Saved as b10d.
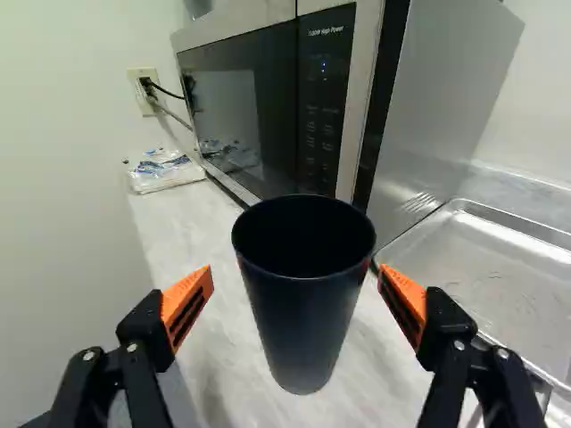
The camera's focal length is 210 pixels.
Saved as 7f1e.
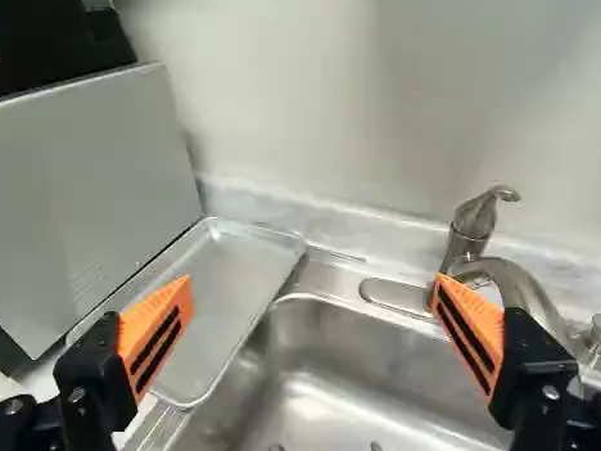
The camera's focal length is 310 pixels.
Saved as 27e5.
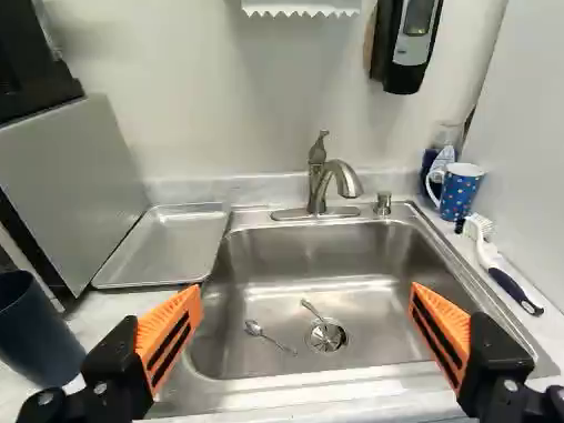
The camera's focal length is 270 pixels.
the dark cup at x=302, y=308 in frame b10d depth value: 12 cm
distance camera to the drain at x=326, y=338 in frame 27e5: 66 cm
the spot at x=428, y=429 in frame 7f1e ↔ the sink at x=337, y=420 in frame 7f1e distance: 15 cm
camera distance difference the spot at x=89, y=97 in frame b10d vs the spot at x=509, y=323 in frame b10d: 23 cm
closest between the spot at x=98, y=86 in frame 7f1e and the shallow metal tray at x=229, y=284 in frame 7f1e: the spot at x=98, y=86 in frame 7f1e
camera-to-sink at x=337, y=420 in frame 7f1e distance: 55 cm
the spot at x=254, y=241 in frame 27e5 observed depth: 75 cm
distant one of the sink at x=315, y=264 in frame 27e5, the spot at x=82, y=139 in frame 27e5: the sink at x=315, y=264 in frame 27e5
